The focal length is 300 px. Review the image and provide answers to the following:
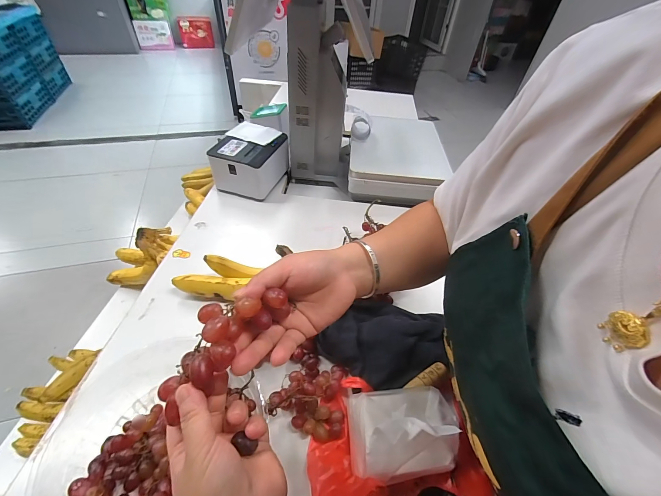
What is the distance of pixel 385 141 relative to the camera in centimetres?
82.4

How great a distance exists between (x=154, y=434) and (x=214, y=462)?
0.222 meters

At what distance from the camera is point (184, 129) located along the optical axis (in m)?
2.330

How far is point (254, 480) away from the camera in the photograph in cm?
20.9

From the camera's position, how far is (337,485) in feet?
1.120

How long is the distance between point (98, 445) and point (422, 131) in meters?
0.921

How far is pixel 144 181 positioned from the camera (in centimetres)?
215.2

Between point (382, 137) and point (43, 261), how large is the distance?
1822 mm

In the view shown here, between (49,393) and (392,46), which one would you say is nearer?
(49,393)

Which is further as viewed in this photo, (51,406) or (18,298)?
(18,298)

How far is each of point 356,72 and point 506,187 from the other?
8.001ft

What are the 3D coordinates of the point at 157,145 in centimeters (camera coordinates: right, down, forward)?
(-127.6, -75.9, 220.3)

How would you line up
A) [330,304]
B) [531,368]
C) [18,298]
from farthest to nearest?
[18,298]
[330,304]
[531,368]

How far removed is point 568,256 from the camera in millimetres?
185

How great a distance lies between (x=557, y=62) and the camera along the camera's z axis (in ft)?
0.693

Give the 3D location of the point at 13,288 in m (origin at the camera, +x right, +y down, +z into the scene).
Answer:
(-1.536, 0.195, 1.444)

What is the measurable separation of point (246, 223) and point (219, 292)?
235 mm

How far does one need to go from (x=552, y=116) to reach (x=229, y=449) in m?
0.324

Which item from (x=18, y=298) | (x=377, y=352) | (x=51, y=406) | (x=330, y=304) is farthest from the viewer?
(x=18, y=298)

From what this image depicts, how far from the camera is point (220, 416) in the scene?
26.9 centimetres

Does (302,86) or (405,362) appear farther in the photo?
(302,86)

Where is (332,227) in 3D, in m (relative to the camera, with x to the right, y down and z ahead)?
(0.005, -0.049, 0.710)

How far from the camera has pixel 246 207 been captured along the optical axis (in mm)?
759
